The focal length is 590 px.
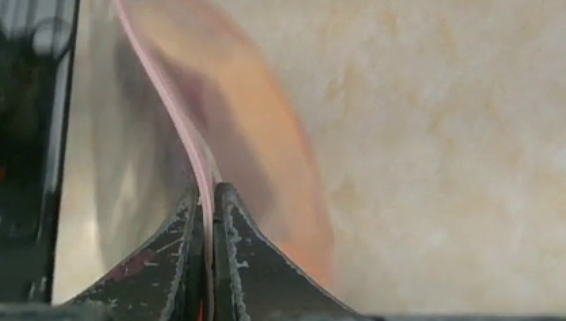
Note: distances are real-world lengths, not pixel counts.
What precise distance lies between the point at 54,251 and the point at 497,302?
0.35 m

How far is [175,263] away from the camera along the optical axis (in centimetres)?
9.4

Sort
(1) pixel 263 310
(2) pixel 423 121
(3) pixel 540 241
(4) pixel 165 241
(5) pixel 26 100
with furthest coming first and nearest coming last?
(2) pixel 423 121
(3) pixel 540 241
(5) pixel 26 100
(4) pixel 165 241
(1) pixel 263 310

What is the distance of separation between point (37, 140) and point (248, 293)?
470mm

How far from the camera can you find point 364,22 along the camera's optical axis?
609 mm

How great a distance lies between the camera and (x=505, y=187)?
1.724 feet

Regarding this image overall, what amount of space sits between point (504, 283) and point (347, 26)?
11.21 inches

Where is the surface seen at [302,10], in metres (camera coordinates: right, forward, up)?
(0.020, 0.611, 0.158)

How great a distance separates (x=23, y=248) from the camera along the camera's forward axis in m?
0.46

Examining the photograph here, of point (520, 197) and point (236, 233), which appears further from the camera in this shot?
point (520, 197)

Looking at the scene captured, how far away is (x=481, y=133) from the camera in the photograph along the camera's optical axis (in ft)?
1.81

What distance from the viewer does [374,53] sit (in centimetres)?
59.0

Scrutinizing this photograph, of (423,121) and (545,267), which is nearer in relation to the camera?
(545,267)

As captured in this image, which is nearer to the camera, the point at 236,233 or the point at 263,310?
the point at 263,310

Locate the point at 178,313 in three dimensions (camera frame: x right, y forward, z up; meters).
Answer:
(-0.014, 0.076, -0.020)

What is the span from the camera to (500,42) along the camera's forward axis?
0.61m

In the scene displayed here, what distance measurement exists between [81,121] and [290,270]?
476 millimetres

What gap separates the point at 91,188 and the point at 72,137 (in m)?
0.06

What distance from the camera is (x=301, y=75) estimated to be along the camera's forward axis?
57.0cm

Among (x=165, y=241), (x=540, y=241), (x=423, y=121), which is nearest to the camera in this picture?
(x=165, y=241)

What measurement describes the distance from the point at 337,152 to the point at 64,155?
0.803 feet

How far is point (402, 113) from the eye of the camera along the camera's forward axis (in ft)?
1.82

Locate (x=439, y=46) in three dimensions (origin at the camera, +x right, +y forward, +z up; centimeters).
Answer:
(15.6, 59.9, 11.5)
